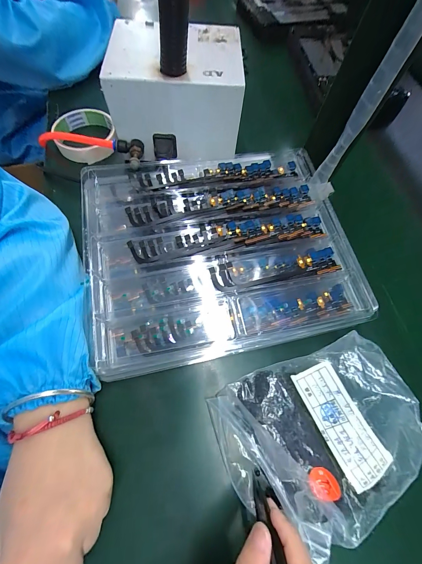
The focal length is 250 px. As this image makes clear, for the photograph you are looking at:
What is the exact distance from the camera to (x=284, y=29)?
42.5cm

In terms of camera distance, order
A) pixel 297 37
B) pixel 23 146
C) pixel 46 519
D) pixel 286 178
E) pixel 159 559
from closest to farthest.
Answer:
pixel 46 519
pixel 159 559
pixel 286 178
pixel 297 37
pixel 23 146

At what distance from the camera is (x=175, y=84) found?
0.26 meters

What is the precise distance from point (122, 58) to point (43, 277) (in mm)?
255

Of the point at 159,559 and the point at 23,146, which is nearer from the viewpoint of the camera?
the point at 159,559

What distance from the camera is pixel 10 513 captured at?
0.16m

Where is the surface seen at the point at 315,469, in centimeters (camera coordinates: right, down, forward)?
(8.8, 15.7, 20.6)

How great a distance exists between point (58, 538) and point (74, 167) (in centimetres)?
40.3

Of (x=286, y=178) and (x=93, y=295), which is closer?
(x=93, y=295)

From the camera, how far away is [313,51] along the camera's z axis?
17.74 inches

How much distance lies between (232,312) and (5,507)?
20.9 centimetres

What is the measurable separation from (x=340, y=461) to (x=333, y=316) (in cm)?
12.1

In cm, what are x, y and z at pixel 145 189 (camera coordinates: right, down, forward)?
(-7.4, -10.4, 27.6)

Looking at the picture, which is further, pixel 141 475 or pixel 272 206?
pixel 272 206

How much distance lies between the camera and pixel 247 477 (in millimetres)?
213

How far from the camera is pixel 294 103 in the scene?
1.830 ft

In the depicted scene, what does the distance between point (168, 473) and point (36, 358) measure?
5.81 inches

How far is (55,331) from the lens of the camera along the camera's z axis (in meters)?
0.19

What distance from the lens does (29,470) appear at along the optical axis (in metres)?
0.17

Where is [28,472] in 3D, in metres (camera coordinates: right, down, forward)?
(-0.126, 0.132, 0.169)

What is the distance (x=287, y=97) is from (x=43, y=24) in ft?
1.50

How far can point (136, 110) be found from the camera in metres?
0.30

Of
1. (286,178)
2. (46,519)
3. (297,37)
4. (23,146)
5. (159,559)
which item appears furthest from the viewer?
(23,146)
